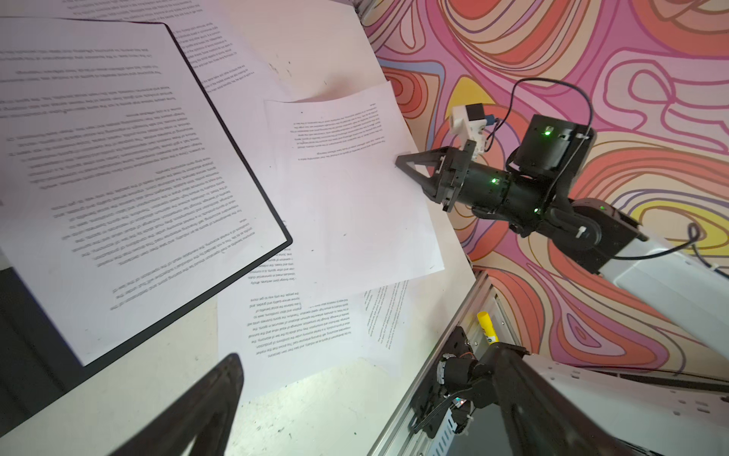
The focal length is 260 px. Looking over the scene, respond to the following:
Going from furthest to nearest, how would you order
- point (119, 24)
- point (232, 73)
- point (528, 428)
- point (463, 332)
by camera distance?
point (463, 332) → point (232, 73) → point (119, 24) → point (528, 428)

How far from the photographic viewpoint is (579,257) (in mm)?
303

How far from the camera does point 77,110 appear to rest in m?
0.252

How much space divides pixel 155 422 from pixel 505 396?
102 mm

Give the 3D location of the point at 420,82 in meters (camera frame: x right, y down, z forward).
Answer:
(0.134, -0.330, 0.638)

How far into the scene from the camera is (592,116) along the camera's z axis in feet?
1.355

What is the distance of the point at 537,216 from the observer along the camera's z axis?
32.9 cm

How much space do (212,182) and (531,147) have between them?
0.401 meters

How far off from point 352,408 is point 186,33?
0.529 meters

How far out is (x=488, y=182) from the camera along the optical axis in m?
0.342

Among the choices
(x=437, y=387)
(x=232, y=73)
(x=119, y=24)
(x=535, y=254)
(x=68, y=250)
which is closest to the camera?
(x=68, y=250)

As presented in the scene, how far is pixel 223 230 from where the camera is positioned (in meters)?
0.309

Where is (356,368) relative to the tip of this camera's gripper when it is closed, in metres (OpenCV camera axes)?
(-0.014, 0.149, 0.282)

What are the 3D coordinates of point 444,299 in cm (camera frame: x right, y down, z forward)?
(16.8, 15.3, 54.9)

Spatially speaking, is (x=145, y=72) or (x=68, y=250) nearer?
(x=68, y=250)

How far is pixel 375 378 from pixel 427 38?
2.197ft

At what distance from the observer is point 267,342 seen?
1.014 ft

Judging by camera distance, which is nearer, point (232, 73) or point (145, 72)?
point (145, 72)

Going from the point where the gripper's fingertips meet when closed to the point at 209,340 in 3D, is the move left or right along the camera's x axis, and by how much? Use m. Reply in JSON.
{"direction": "left", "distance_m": 0.169}

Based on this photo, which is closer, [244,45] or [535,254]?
[244,45]

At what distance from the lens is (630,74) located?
16.16 inches

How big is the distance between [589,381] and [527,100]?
46.0 cm

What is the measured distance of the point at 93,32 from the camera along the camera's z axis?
0.907 feet

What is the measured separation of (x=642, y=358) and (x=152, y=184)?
912 millimetres

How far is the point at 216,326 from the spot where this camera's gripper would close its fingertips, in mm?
256

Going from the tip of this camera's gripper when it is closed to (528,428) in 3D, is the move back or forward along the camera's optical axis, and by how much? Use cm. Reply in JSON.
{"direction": "back", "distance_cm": 2.2}

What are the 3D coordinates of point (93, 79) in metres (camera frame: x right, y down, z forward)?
(-0.287, -0.141, 0.267)
